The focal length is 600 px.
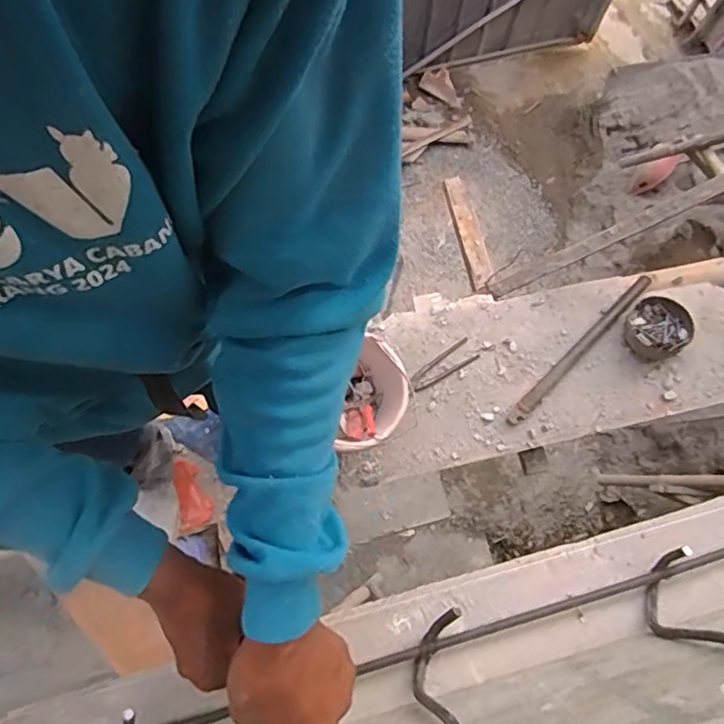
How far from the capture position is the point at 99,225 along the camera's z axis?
0.788 feet

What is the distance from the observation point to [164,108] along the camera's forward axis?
208 millimetres

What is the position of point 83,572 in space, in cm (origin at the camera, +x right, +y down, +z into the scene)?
(-18.1, 13.7, 38.9)

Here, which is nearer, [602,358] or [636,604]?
[636,604]

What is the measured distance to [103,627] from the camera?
1207mm

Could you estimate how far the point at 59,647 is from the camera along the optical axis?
1435mm

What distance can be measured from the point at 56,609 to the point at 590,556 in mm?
1393

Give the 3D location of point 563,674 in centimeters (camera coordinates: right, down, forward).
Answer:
(15.2, 23.6, 45.1)

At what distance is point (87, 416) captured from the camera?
50.1 centimetres

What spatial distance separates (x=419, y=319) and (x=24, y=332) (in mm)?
1131

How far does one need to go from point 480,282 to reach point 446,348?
23.0 cm

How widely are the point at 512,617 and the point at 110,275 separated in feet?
1.440

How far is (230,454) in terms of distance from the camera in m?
0.380

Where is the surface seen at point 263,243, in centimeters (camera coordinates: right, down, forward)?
(-5.0, -5.9, 30.0)

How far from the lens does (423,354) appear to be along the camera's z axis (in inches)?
53.52

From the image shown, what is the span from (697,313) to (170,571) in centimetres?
137.7

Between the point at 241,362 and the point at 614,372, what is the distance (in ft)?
3.890

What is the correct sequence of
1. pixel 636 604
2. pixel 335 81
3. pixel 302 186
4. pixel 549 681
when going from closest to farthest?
pixel 335 81, pixel 302 186, pixel 549 681, pixel 636 604

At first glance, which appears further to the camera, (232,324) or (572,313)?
(572,313)

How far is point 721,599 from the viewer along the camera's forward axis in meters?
0.513

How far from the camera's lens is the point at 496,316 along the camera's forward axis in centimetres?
137.9

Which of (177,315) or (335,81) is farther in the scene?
(177,315)

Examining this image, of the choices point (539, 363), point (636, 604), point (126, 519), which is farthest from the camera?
point (539, 363)
